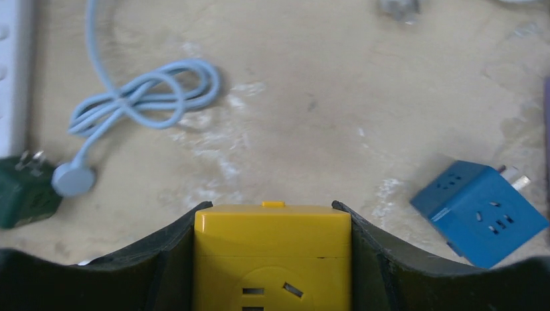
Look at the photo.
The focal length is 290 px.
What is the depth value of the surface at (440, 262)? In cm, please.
Approx. 7.1 cm
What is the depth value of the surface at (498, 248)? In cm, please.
Approx. 20.6 cm
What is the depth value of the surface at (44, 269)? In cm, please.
Approx. 4.1 cm
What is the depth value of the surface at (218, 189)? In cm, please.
Approx. 30.6 cm
